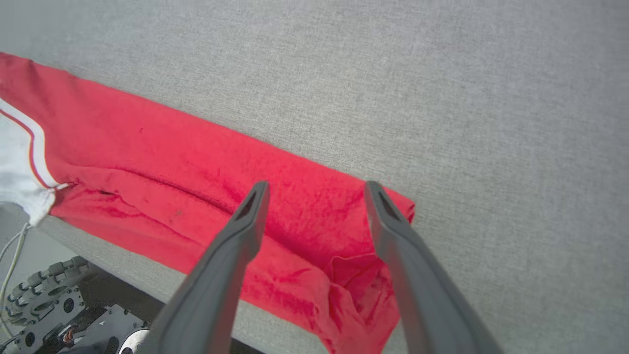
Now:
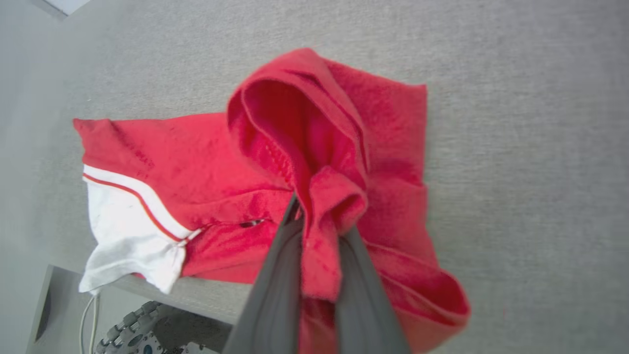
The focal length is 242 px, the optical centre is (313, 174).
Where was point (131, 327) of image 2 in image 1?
[56, 277]
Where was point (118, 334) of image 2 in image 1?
[40, 281]
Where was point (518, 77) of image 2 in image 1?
[470, 160]
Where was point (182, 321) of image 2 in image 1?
[111, 282]
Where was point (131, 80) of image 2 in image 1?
[119, 34]
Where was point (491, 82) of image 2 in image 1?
[447, 157]
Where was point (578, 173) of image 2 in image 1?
[489, 254]
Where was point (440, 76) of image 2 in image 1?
[409, 139]
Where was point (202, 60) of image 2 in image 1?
[200, 42]
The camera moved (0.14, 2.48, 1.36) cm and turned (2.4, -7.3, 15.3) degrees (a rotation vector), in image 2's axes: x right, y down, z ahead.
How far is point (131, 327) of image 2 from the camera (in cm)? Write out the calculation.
Match in image 1: (56, 277)
Lens distortion: too large to triangulate
Depth by eye ≈ 44.2 cm
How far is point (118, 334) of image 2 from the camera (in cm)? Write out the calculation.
Match in image 1: (40, 281)
Lens distortion: too large to triangulate
Depth by eye ≈ 42.8 cm
